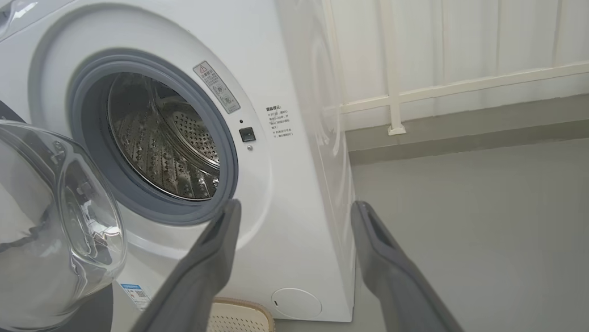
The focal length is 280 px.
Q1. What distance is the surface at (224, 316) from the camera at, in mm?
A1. 575 mm

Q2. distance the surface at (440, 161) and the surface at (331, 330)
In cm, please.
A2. 73.7 cm

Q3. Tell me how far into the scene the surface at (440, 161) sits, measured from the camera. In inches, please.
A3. 40.8 in

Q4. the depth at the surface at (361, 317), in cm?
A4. 59.2 cm

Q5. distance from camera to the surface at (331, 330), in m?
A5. 0.584 m

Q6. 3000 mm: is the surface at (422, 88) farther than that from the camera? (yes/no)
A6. no

